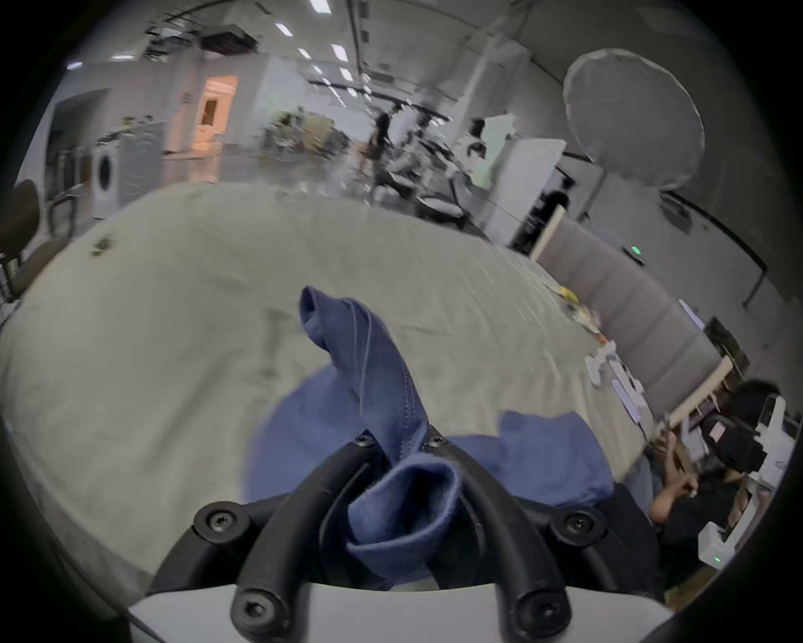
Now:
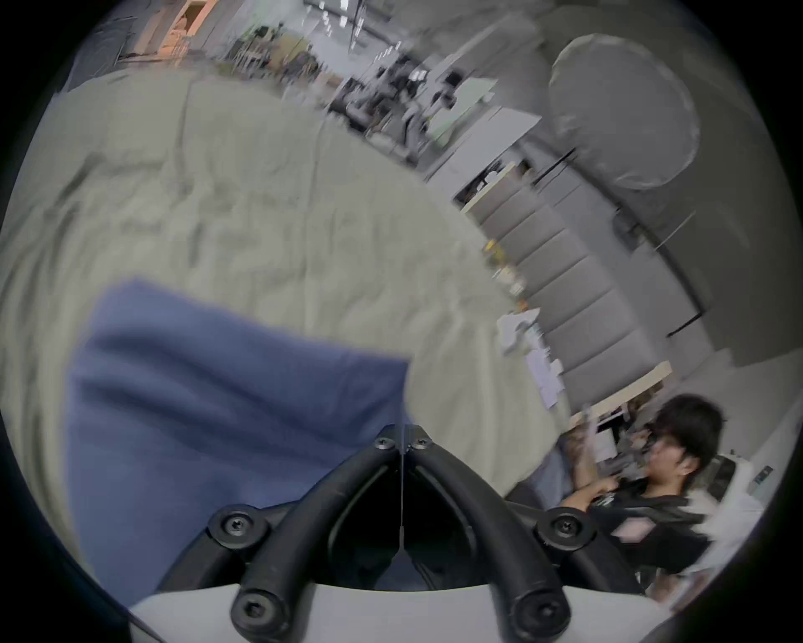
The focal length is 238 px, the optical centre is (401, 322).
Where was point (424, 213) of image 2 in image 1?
[511, 289]
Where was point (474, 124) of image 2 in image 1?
[506, 159]
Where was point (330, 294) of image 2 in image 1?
[493, 392]
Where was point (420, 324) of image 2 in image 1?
[540, 392]
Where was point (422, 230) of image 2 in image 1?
[516, 309]
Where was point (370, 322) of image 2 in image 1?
[516, 402]
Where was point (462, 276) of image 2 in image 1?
[553, 339]
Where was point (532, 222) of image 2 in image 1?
[593, 259]
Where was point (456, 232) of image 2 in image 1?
[536, 294]
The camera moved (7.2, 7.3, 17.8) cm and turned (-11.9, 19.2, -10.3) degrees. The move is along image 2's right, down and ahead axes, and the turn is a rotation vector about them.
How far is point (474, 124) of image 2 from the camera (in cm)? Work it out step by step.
Same point in image 1: (506, 159)
Lens distortion: too large to triangulate
Estimated depth ≈ 265.3 cm
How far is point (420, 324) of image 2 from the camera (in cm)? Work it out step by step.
Same point in image 1: (540, 392)
Lens distortion: too large to triangulate
Estimated depth ≈ 29.8 cm
